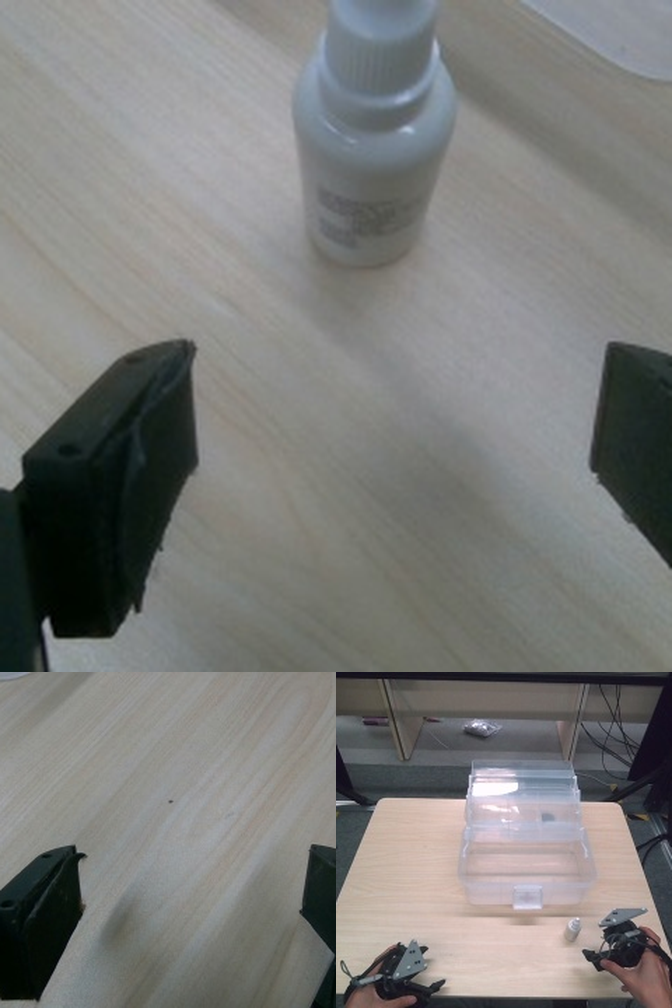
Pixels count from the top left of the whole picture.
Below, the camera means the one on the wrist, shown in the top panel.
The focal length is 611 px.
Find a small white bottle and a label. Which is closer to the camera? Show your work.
Small white bottle: at (374, 133), depth ≈ 10.5 cm
Label: at (362, 214), depth ≈ 12.7 cm
Compare the depths: 10.5 < 12.7
Closer to the camera: small white bottle
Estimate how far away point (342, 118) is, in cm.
10.5
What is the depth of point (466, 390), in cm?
14.9
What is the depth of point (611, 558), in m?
0.14
